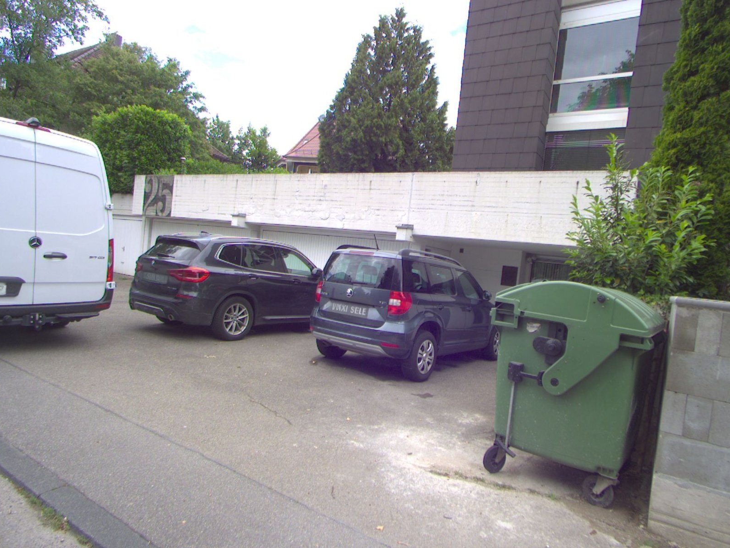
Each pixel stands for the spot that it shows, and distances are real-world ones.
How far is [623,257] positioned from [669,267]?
1.44 ft

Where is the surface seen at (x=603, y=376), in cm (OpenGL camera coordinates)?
(157, -65, -286)

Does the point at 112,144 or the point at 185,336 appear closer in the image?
the point at 185,336

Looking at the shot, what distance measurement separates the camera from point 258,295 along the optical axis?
7657mm

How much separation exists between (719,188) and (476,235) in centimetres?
509

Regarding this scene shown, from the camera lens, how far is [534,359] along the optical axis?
10.2ft

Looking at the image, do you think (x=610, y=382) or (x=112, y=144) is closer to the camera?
(x=610, y=382)

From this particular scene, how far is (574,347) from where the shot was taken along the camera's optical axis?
2.87 metres

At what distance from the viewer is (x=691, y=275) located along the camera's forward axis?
166 inches

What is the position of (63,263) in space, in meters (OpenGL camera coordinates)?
(-3.70, 0.12, -5.77)

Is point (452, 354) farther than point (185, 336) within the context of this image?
No

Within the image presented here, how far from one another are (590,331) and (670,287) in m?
1.69

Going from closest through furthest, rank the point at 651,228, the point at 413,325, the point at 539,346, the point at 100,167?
the point at 539,346
the point at 651,228
the point at 413,325
the point at 100,167

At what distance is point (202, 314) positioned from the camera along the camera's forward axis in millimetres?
6891

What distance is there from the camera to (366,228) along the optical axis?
34.7ft

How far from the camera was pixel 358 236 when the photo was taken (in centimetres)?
1143

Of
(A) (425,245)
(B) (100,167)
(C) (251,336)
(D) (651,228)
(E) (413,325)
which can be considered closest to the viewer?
(D) (651,228)

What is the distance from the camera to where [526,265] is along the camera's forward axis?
1107 cm

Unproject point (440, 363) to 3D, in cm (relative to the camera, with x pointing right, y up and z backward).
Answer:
(123, -139, -715)

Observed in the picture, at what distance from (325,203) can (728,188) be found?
850cm

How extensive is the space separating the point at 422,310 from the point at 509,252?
591 cm

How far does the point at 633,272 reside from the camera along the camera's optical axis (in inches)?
162

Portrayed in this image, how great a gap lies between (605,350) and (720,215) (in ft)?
7.89
